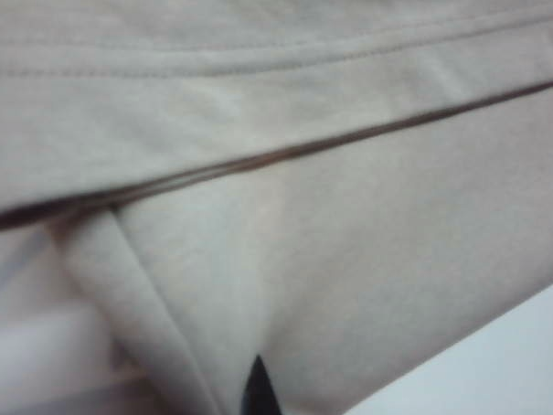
Q1. I need the actual distance from the point at (354, 143) to the point at (283, 399), not the on-screen one. Report lengths in mm.
A1. about 74 mm

Q2. nearer the camera? the point at (100, 309) or the point at (354, 143)
A2. the point at (100, 309)

Q3. How far away from the viewer does the point at (23, 284) sit (mm)?
A3. about 92 mm

Q4. What is the depth value of the point at (319, 111) (mm)?
A4. about 119 mm

Q5. Between the point at (100, 309) and the point at (78, 162), what's the distance (mm)?
A5. about 34 mm

Q6. Give me the depth of the point at (278, 330). Report lengths in mm.
A6. about 109 mm

